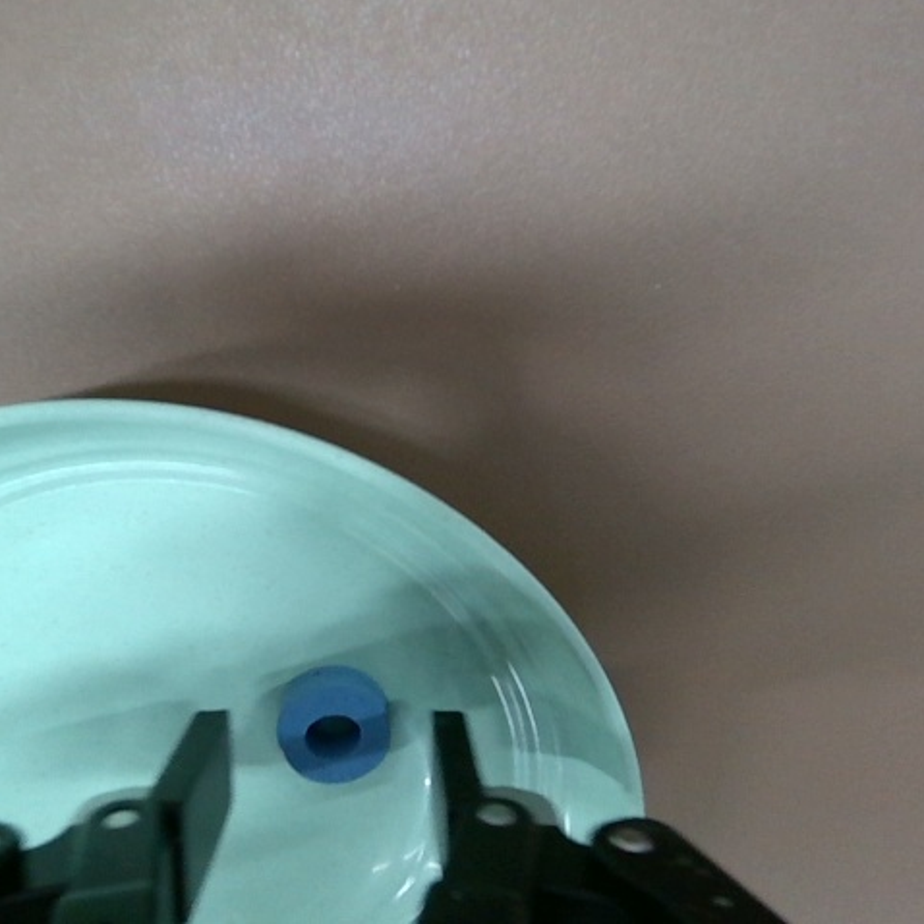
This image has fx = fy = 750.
> The pale green plate located at x=6, y=596, left of the hand or right of it?
Left.
> Find the distance between the pale green plate located at x=6, y=596 and the camera.
Around 15.5 cm.
